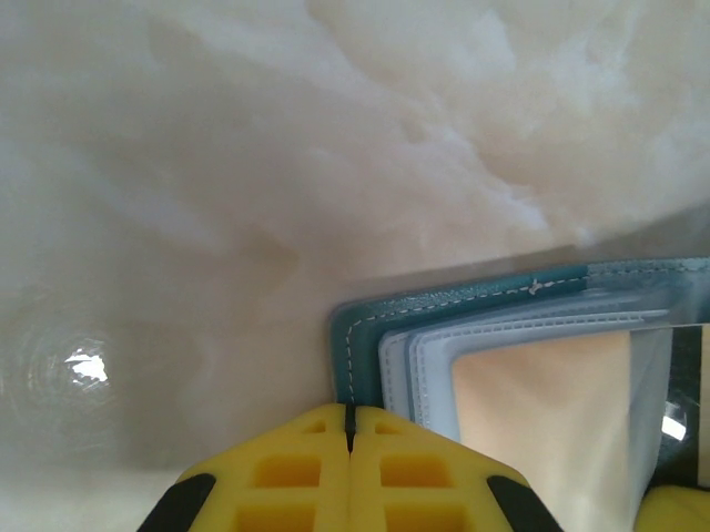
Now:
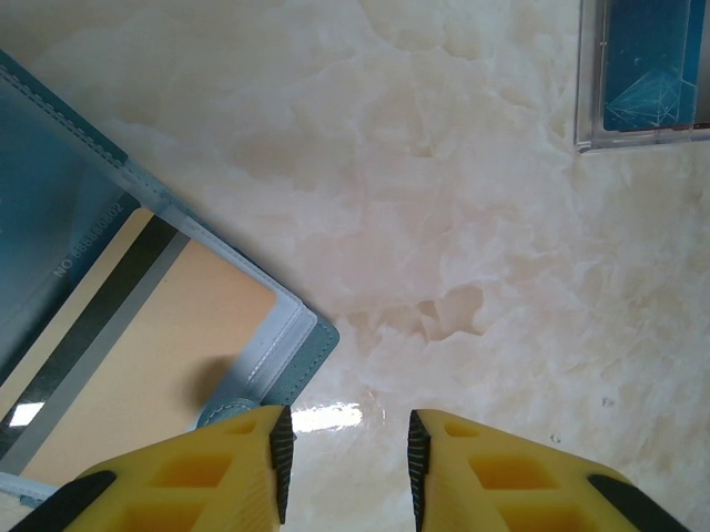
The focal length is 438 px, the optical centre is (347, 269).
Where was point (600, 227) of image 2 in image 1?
out of view
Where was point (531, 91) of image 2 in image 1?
out of view
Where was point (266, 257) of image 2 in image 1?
out of view
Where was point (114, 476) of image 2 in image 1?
on the gripper
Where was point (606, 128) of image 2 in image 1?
out of view
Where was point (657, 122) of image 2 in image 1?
out of view
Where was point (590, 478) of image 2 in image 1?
on the gripper
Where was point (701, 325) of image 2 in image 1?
out of view
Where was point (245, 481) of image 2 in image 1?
on the gripper
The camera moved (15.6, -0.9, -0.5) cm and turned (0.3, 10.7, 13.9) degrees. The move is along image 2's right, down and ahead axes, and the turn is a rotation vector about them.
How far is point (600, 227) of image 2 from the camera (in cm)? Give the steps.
Same point in image 1: out of view, so can't triangulate
Depth by eye ≈ 25.3 cm
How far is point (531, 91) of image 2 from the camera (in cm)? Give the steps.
Same point in image 1: out of view, so can't triangulate
Depth by eye ≈ 20.9 cm
